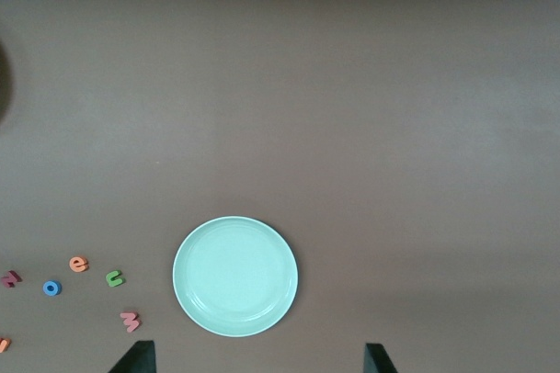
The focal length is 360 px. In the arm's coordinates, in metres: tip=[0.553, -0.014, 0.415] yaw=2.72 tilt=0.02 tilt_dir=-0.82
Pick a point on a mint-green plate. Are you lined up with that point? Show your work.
Mint-green plate: pixel (235, 273)
Going straight down, the gripper lands at: (281, 230)
Offset right in the picture ~ -0.077 m
Offset up in the picture ~ -0.068 m
Picture right, in the arm's axes = (cos(yaw), sin(yaw)) = (cos(2.72), sin(2.72)) = (-0.912, 0.409)
Picture up, in the arm's axes = (-sin(yaw), cos(yaw)) = (-0.409, -0.912)
Move = offset right * picture right + offset up * picture up = -0.077 * (-0.912, 0.409) + (-0.068) * (-0.409, -0.912) = (0.098, 0.031) m
Goal = tip + move = (0.553, -0.014) + (0.098, 0.031) = (0.651, 0.017) m
Distance to move = sqrt(0.098**2 + 0.031**2) = 0.103 m
Lined up (within 0.02 m)? 0.103 >= 0.02, so no
